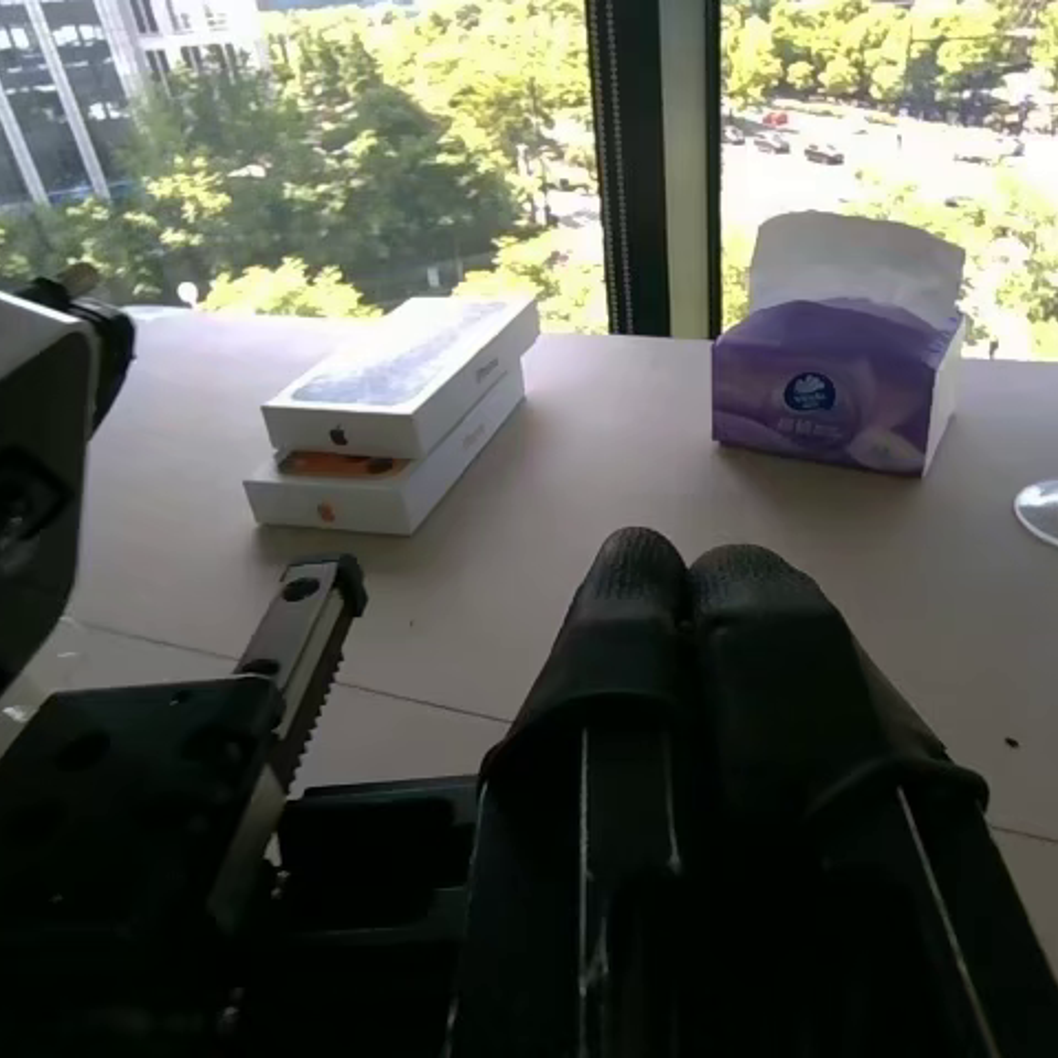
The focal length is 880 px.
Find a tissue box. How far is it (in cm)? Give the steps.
Position in the image: (838, 344)
Edge pixels: (819, 462), (859, 216)
Size in the image = √((859 - 819)² + (462 - 216)²) = 249 px
Physical size ≈ 12.2 cm
Distance from the camera = focal length × physical size / size in the image = 880 × 12.2 / 249 = 43.1 cm
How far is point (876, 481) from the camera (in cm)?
42.8
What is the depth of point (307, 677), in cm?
12.2
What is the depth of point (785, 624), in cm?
7.1
